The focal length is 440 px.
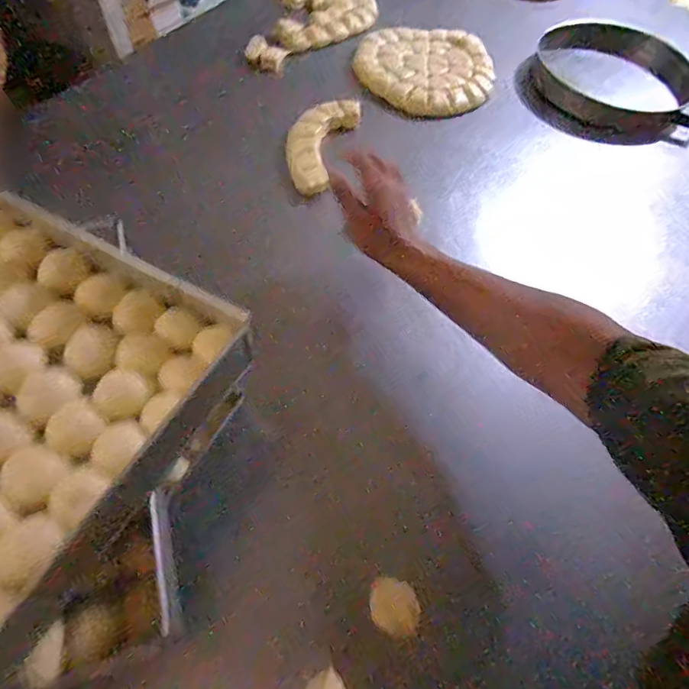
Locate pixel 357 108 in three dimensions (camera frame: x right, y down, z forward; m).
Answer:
(0.022, -0.420, 0.776)

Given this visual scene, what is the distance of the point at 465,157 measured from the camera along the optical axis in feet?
2.542

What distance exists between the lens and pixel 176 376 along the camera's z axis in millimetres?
363

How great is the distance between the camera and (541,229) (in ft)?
3.109

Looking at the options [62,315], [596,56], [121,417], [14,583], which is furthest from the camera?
[596,56]

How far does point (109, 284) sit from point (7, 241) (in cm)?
11.5

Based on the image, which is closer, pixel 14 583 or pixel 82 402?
pixel 14 583

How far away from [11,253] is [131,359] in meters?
0.172

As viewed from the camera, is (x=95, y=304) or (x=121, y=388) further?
(x=95, y=304)

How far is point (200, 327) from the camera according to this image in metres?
0.385

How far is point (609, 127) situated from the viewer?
2.855 ft

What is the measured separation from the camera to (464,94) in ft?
2.632

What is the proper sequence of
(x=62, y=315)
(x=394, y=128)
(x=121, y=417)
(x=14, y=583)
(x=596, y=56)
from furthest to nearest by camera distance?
(x=596, y=56) > (x=394, y=128) > (x=62, y=315) > (x=121, y=417) > (x=14, y=583)

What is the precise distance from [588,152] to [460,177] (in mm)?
281

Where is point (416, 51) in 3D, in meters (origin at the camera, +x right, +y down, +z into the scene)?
(0.148, -0.599, 0.893)

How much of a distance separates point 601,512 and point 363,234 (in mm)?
375

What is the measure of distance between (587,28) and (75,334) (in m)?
1.115

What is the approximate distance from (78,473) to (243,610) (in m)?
0.186

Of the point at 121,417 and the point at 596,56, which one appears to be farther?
the point at 596,56

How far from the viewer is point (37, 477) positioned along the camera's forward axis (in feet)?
1.032

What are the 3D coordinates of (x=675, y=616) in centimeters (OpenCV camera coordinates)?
(25.6, 21.0, 33.8)

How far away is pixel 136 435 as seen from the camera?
0.333 metres

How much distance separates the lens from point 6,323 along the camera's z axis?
371mm
